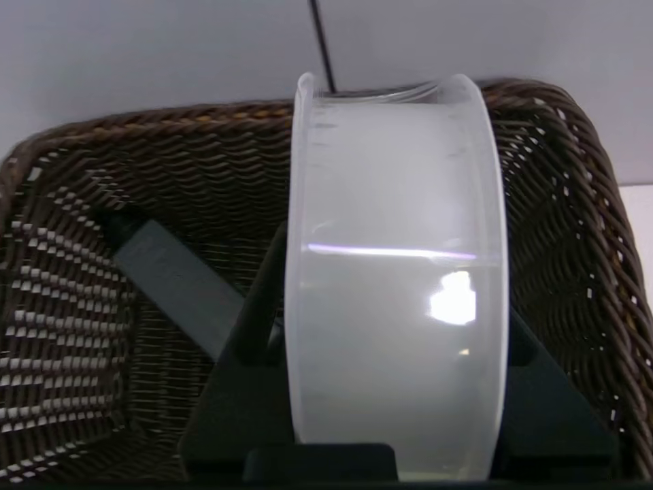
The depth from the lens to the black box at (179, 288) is 23.4 centimetres.
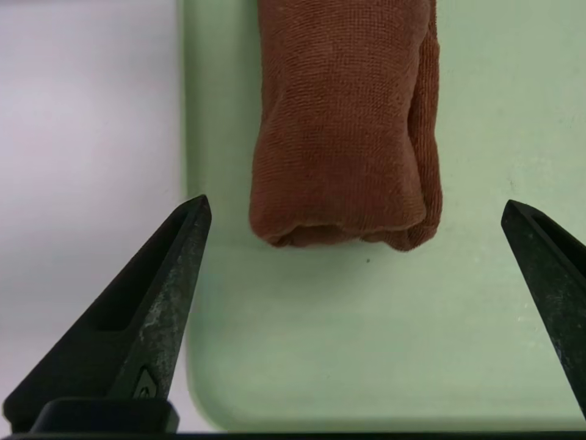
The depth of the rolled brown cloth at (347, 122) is 12.9 centimetres.
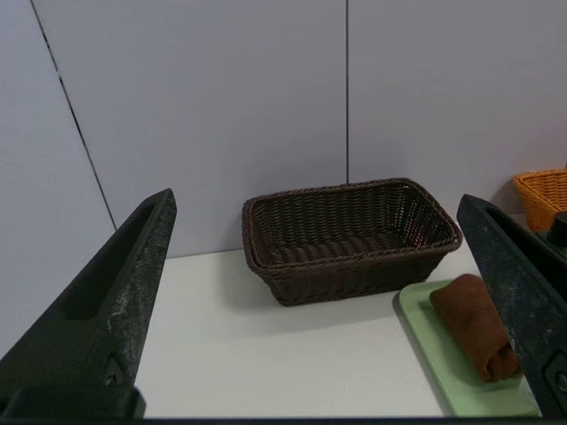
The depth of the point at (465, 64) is 57.2 centimetres.
